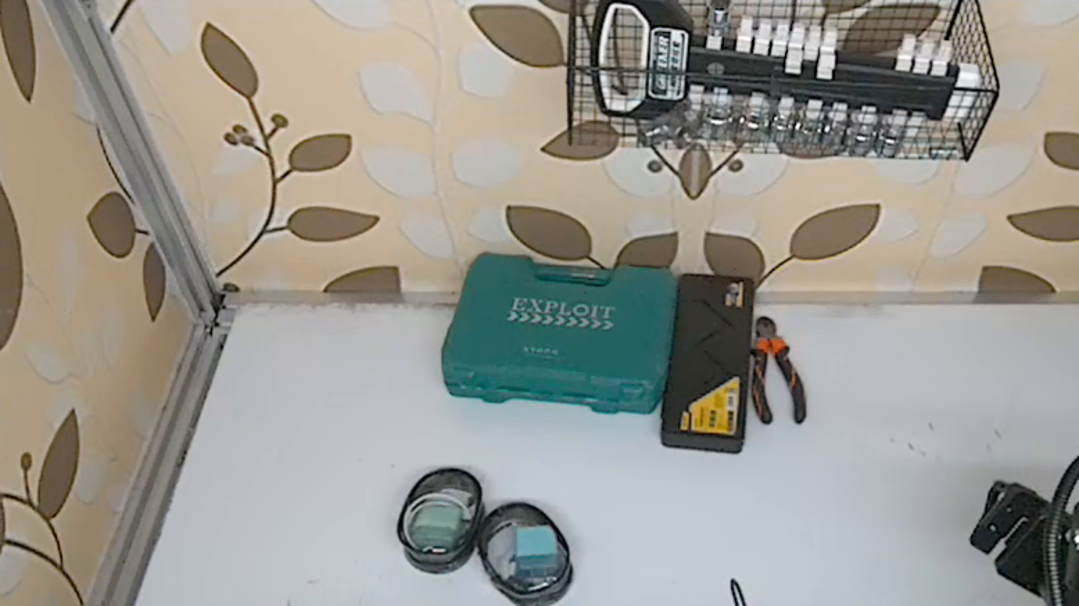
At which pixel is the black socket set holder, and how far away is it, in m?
(649, 52), 0.856 m
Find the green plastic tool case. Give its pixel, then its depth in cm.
(519, 330), 114.2 cm
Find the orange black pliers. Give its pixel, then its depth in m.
(770, 351), 1.169 m
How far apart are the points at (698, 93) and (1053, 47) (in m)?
0.388
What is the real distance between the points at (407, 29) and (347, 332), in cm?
37.3
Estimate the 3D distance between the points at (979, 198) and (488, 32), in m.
0.573
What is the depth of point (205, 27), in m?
0.999
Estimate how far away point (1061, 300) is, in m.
1.262
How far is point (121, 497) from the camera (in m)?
1.107
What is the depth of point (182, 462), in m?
1.090
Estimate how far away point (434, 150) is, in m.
1.103
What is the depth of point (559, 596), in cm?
97.5
